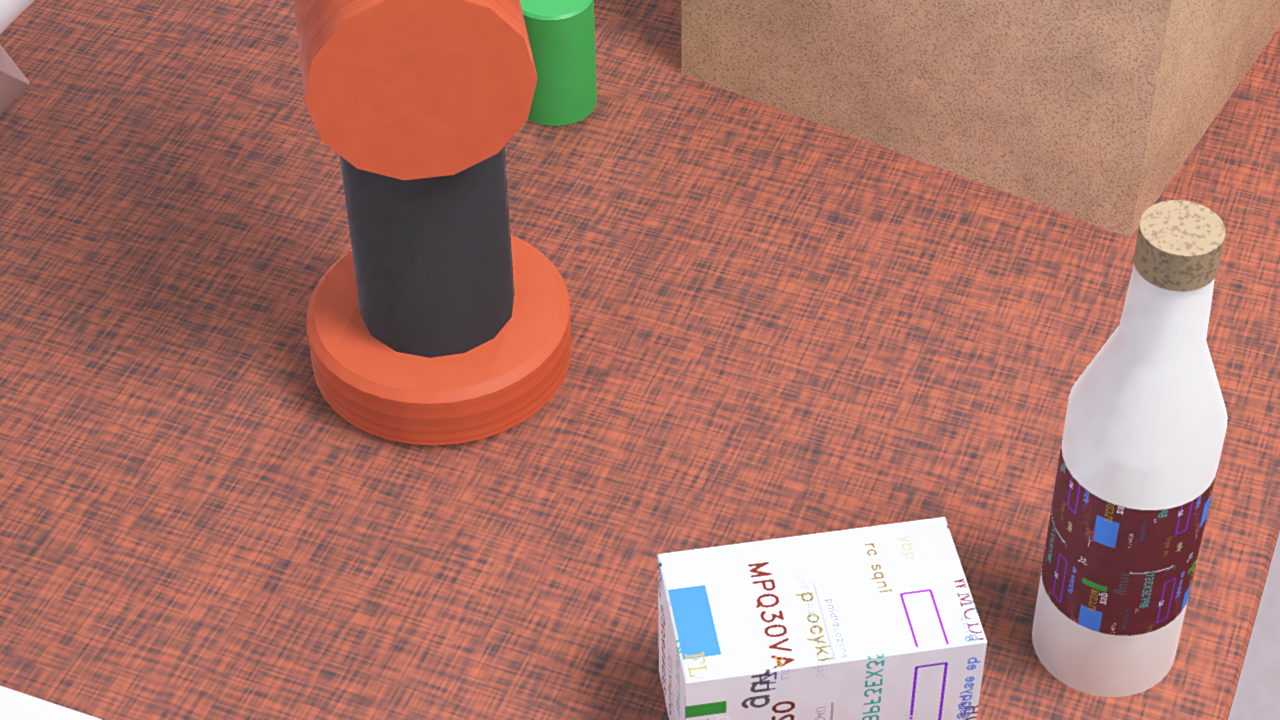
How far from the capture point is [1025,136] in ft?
3.918

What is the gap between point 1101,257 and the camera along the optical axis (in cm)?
118.8

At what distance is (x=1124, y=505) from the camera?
915 millimetres

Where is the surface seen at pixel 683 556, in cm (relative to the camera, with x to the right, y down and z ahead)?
(1.7, 7.8, 95.3)

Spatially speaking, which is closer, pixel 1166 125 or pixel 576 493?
pixel 576 493

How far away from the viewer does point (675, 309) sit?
116.5 cm

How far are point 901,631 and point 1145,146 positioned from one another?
1.123 ft

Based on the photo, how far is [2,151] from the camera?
1258 mm

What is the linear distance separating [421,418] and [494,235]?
90 millimetres

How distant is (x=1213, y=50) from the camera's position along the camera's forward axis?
120.5cm

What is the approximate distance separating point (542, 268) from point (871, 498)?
19.2 centimetres

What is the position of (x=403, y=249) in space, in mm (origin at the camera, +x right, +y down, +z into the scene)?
(-103, -48, 1050)

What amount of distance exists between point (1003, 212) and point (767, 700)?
0.378 m

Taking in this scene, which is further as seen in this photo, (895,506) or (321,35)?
(895,506)

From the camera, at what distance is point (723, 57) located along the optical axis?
127.3 centimetres

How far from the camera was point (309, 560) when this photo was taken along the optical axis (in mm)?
1054

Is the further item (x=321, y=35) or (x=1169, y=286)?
(x=321, y=35)

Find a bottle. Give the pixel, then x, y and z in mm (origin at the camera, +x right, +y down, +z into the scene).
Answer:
(1136, 470), at (185, 41, 901)
